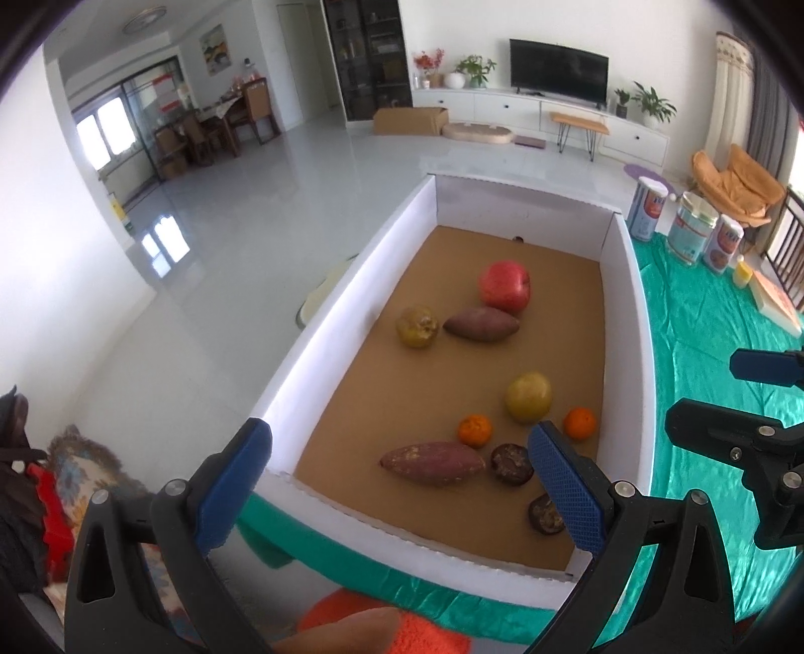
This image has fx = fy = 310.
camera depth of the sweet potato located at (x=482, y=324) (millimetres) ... 338
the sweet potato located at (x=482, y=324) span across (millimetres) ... 40
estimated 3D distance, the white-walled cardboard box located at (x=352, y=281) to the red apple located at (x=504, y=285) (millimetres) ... 171
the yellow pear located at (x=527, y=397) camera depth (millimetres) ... 267
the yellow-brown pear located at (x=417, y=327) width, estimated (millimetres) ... 47
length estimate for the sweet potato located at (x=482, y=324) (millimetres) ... 86
